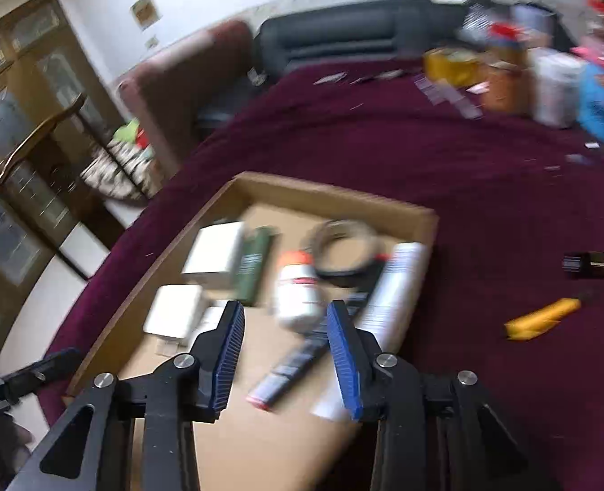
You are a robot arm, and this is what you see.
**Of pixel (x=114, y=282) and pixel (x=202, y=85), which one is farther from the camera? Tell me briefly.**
Pixel (x=202, y=85) lies farther out.

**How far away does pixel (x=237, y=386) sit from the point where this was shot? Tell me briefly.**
About 17.9 cm.

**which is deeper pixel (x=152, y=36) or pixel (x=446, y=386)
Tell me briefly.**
Pixel (x=152, y=36) lies farther out.

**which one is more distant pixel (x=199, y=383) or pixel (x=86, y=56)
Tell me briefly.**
Pixel (x=86, y=56) is farther.

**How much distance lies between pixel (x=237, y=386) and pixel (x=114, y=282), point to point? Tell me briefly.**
It comes to 21.7 cm.

